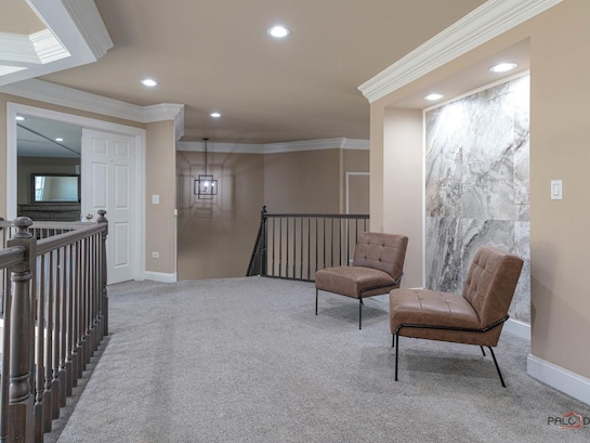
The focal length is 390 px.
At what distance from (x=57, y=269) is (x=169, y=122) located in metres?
3.86

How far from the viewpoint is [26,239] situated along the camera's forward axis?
1500 millimetres

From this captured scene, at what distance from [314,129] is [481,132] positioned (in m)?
3.71

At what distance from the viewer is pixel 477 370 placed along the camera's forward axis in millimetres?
2510

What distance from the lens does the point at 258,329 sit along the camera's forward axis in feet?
11.1

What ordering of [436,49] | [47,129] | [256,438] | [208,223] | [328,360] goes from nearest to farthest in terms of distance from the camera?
[256,438], [328,360], [436,49], [47,129], [208,223]

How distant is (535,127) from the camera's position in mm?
2386

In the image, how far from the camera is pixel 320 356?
9.06 ft

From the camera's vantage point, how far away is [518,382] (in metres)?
2.32

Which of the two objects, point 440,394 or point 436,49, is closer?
point 440,394

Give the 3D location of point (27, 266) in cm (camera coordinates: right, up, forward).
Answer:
(-102, -17, 150)

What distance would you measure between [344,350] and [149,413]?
1.41 m

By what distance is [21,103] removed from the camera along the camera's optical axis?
429 centimetres

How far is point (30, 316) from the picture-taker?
5.11ft

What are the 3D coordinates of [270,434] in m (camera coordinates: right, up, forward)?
(-0.12, -1.01, 1.83)

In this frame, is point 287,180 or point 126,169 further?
point 287,180

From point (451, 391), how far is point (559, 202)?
50.2 inches

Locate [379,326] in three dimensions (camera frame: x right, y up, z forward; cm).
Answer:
(76, -95, 346)

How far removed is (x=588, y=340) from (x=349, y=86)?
3.37 meters

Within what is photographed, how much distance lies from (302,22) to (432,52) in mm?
1197

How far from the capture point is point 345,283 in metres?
3.40

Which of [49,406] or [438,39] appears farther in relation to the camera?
[438,39]

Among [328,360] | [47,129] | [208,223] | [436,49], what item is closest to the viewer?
[328,360]
